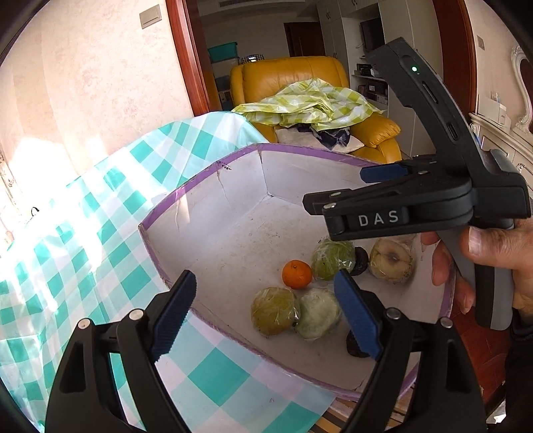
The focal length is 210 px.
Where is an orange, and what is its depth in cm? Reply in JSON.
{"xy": [296, 274], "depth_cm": 23.9}
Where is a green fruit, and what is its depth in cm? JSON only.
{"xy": [274, 310], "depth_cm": 20.2}
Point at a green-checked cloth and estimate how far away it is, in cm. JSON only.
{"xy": [320, 104], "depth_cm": 94.2}
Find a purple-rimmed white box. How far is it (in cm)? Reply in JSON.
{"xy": [232, 226], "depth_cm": 35.9}
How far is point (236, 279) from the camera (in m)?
0.281
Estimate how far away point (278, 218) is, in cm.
35.9
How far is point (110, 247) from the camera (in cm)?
38.3
